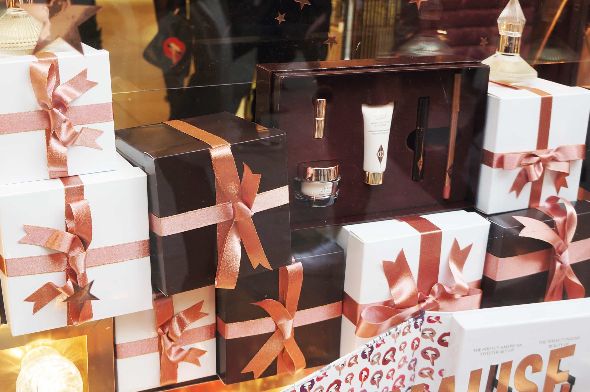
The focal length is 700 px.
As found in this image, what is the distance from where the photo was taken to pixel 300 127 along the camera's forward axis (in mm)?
853

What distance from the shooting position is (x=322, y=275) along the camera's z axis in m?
0.85

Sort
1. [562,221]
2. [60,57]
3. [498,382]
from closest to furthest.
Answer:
[60,57], [498,382], [562,221]

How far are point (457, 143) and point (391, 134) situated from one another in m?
0.10

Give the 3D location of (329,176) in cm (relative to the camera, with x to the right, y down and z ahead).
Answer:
(4, -2, 86)

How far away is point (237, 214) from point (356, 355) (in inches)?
7.4

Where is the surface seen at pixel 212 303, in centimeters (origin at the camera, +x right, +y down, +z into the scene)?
(-10, 13, 82)

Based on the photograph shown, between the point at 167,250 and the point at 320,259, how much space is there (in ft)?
0.65

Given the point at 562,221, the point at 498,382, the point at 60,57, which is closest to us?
the point at 60,57

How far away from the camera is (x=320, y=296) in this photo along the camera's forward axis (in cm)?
85

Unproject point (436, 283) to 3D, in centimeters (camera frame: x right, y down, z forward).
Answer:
(17, 11, 89)

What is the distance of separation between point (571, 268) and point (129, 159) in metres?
0.60

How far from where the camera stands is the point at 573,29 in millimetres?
1119

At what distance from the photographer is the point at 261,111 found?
0.84 m

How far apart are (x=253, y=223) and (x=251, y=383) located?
230mm

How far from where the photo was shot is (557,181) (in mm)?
988

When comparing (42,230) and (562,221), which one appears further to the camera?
(562,221)

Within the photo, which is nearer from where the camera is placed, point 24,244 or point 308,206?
point 24,244

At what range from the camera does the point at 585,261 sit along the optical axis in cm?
99

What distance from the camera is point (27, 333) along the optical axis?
0.72m

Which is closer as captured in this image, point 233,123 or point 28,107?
point 28,107

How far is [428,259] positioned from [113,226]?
390 millimetres

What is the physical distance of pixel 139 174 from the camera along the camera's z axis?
0.72 meters
